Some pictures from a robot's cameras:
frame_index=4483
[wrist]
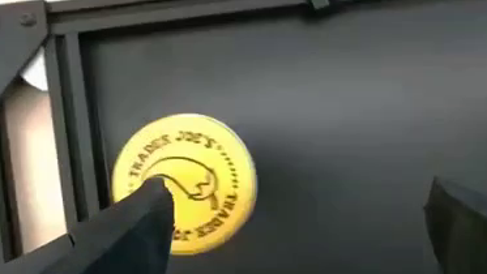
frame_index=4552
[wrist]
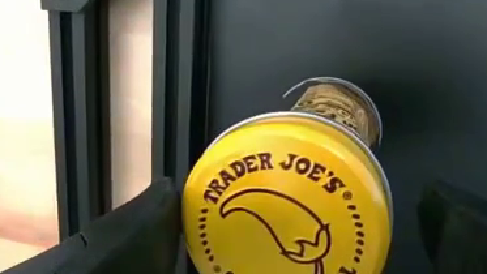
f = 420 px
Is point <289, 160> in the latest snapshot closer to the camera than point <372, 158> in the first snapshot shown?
Yes.

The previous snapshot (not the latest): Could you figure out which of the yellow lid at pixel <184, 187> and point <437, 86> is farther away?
Point <437, 86>.

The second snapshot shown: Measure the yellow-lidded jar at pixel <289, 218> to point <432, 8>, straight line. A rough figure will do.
Approximately 13cm.

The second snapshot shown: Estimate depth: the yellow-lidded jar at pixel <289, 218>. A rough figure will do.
Approximately 9cm.

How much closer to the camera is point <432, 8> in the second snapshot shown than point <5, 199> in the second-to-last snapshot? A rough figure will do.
8cm.

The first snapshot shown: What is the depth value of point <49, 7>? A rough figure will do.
Approximately 23cm.

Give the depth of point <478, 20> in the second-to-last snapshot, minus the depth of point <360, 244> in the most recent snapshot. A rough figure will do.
17cm.

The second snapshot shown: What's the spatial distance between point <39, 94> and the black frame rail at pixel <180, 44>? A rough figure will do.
Approximately 10cm.

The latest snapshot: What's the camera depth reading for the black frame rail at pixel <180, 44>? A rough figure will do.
Approximately 19cm.

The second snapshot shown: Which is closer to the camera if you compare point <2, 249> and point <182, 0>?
Point <182, 0>.

